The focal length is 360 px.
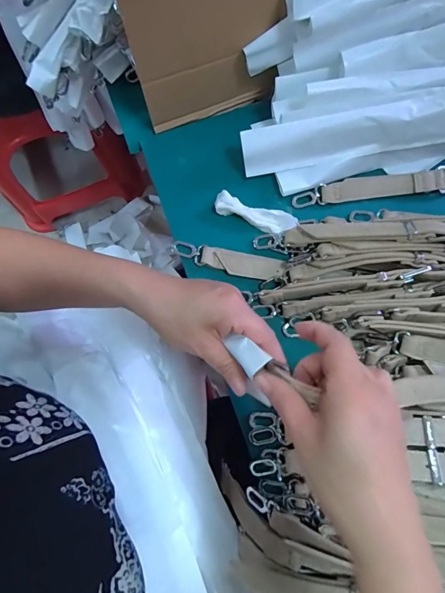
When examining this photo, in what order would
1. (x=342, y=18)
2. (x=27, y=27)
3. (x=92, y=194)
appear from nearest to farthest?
(x=342, y=18) < (x=27, y=27) < (x=92, y=194)

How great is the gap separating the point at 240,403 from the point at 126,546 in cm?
16.1

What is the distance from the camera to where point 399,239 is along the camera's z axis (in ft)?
1.225

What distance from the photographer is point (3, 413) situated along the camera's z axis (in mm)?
260

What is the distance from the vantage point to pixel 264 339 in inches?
11.61

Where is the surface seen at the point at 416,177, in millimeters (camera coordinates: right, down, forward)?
(242, -150, 435)

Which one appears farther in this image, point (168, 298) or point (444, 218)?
point (444, 218)

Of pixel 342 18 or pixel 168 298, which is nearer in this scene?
pixel 168 298

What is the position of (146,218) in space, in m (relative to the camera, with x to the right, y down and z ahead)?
(-0.253, -0.266, 1.195)

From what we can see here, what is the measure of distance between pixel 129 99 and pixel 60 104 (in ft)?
0.432

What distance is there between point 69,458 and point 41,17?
478 mm

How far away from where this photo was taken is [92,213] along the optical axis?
120.7 centimetres

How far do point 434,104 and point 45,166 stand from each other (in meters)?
1.339

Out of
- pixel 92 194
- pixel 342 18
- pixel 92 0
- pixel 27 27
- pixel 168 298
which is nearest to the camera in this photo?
pixel 168 298

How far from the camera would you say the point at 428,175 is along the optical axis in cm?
43.2

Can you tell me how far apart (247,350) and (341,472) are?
104 millimetres

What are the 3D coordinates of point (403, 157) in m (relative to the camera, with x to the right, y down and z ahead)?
(0.223, -0.173, 0.430)

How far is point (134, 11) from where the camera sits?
0.306 metres

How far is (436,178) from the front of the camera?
43.2cm

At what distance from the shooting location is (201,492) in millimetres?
431

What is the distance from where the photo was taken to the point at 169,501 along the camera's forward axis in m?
0.372

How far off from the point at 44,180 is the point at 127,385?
4.021ft

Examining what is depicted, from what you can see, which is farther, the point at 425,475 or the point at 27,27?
the point at 27,27
